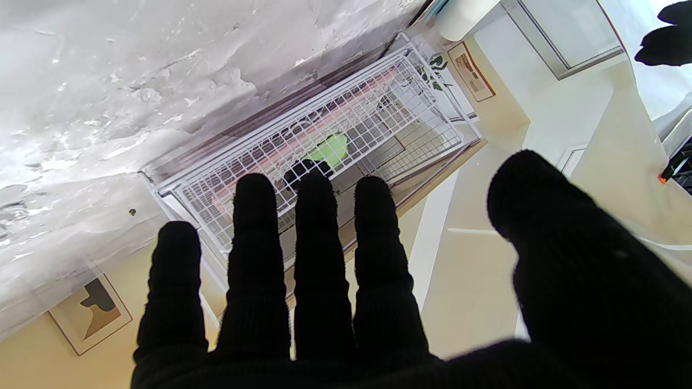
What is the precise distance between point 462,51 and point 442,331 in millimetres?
700

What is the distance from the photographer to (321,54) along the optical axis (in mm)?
294

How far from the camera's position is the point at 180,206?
0.985ft

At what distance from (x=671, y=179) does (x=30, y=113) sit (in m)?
1.223

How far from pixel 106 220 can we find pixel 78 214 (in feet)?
0.186

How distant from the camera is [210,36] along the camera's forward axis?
18.0cm

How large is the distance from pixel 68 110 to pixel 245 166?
6.73 inches

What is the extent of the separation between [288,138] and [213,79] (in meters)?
0.118

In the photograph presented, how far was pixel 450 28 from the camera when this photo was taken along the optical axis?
1.333 feet

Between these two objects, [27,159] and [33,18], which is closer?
[33,18]

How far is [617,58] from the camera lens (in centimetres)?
72.6

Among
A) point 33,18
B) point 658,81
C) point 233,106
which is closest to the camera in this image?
point 33,18

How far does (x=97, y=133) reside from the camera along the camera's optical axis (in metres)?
0.190

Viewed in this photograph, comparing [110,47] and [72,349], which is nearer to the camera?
[110,47]

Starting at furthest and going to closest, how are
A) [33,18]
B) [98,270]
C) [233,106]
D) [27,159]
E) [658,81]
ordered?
[658,81] > [98,270] > [233,106] > [27,159] > [33,18]

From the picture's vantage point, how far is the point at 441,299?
573mm

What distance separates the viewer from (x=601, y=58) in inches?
28.91

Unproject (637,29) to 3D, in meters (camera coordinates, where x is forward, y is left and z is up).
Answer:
(0.710, -0.746, 0.413)

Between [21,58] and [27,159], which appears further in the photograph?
[27,159]

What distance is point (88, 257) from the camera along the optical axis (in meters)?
0.384

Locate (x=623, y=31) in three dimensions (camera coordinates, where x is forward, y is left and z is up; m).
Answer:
(0.716, -0.716, 0.413)

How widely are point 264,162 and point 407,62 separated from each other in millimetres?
226

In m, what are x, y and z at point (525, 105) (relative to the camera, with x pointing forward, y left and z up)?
(0.789, -0.515, 0.249)
